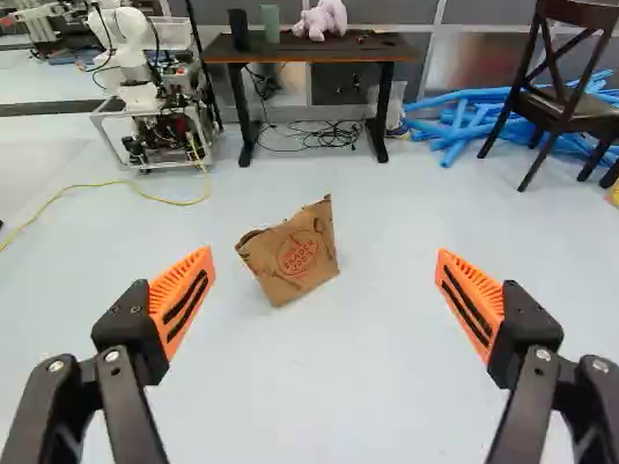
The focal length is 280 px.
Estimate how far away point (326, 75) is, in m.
1.978
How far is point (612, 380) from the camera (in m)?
0.092
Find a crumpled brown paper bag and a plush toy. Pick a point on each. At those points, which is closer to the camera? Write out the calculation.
Crumpled brown paper bag: pixel (294, 251), depth ≈ 100.0 cm
Plush toy: pixel (323, 19), depth ≈ 150.8 cm
Compare the depths: 100.0 < 150.8
Closer: crumpled brown paper bag
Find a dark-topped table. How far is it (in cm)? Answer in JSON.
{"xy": [344, 52], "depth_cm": 138.8}
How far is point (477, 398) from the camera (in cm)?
81.5
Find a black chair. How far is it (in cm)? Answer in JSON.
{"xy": [560, 95], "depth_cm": 131.4}
